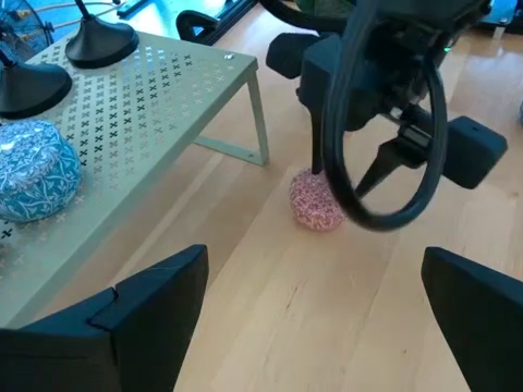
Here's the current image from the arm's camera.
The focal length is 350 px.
> What is the projected distance from the fingertips to the blue patterned tin seen at (x=14, y=170) along the approach direction?
Around 9.4 cm forward.
> Tell me the up/down offset of the blue patterned tin seen at (x=14, y=170) relative to the end effector's line of sight in the wrist image.
0.4 cm up.
> Would you need to slide right to line up with the blue patterned tin seen at (x=14, y=170)? (Y/N)
N
